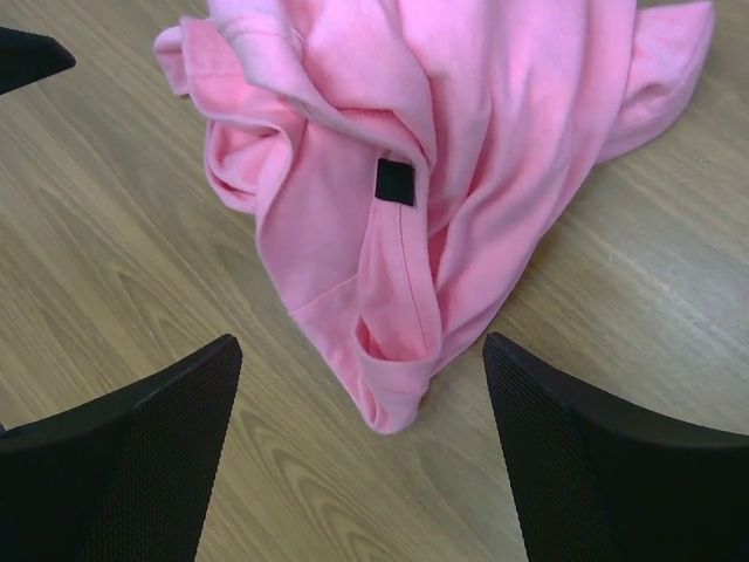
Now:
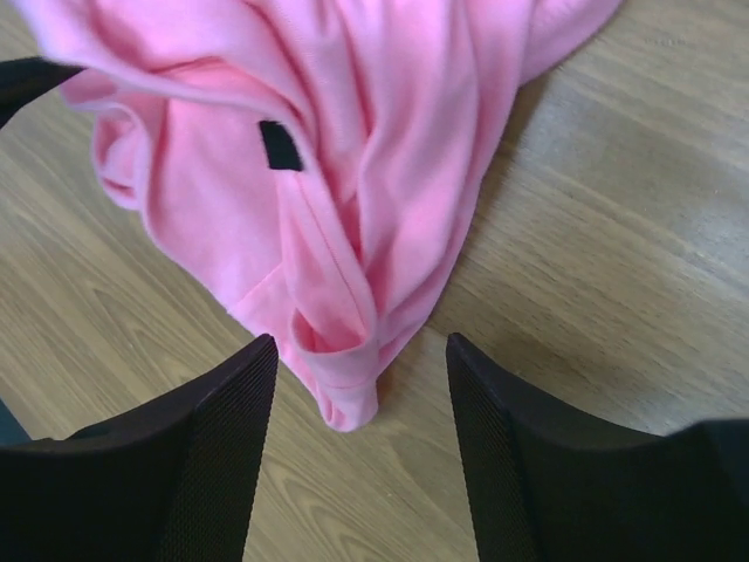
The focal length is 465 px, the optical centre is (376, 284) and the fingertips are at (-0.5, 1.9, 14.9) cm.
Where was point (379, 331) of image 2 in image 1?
[437, 348]
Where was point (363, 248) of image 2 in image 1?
[439, 277]
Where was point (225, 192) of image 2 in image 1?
[328, 210]
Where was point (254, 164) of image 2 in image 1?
[360, 192]
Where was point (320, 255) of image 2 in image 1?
[396, 276]
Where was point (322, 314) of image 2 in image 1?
[384, 327]
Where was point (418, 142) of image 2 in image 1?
[515, 200]
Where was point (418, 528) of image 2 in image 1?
[429, 528]
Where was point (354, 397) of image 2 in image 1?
[404, 403]
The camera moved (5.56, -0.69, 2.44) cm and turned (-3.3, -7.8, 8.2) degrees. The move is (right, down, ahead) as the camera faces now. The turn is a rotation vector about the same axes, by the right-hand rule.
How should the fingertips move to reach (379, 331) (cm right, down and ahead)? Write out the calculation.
Same point in image 1: (437, 348)
Lens distortion: small
Corrected for the turn = (437, 348) rotated by (3.3, 7.8, -8.2) degrees = (509, 308)
Parallax in x = 509 − 379 = 130 px
Pixels from centre = 509 − 376 = 133 px
Depth = (focal length × move right − pixels from centre × move ahead) ÷ parallax = (465 × 5.56 − 133 × 2.44) ÷ 130 = (2585.4 − 324.52) ÷ 130 = 2260.88 ÷ 130 = 17.4 cm
Right of the camera = (x − centre x) × depth ÷ focal length = (379 − 376) × 17.4 ÷ 465 = 0.1 cm
Down from the camera = (y − centre y) × depth ÷ focal length = (331 − 284) × 17.4 ÷ 465 = 1.8 cm
From the fingertips = (right, down, depth) − fingertips = (0.1, 1.8, 17.4) − (-0.5, 1.9, 14.9) = (0.6, -0.1, 2.5) cm
Is that point where the fingertips would close? no
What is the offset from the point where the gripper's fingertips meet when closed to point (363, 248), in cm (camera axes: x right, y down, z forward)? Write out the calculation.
Same point in image 1: (439, 277)
Lens distortion: small
Corrected for the turn = (439, 277) rotated by (3.3, 7.8, -8.2) degrees = (502, 236)
Parallax in x = 502 − 363 = 139 px
Pixels from centre = 502 − 376 = 126 px
Depth = (focal length × move right − pixels from centre × move ahead) ÷ parallax = (465 × 5.56 − 126 × 2.44) ÷ 139 = (2585.4 − 307.44) ÷ 139 = 2277.96 ÷ 139 = 16.4 cm
Right of the camera = (x − centre x) × depth ÷ focal length = (363 − 376) × 16.4 ÷ 465 = -0.5 cm
Down from the camera = (y − centre y) × depth ÷ focal length = (248 − 284) × 16.4 ÷ 465 = -1.3 cm
From the fingertips = (right, down, depth) − fingertips = (-0.5, -1.3, 16.4) − (-0.5, 1.9, 14.9) = (0.0, -3.2, 1.5) cm
Is that point where the fingertips would close? no
